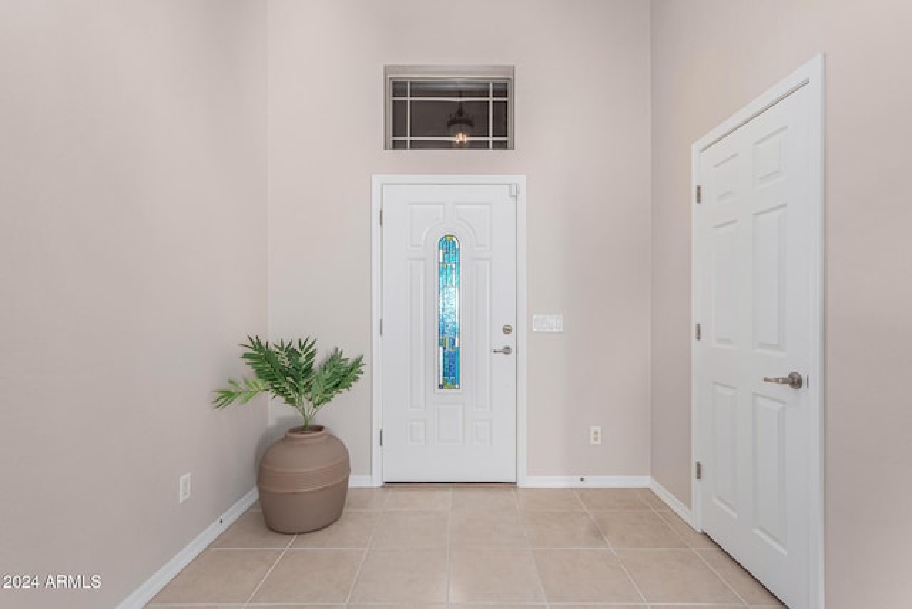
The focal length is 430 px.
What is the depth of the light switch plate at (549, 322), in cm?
291.2
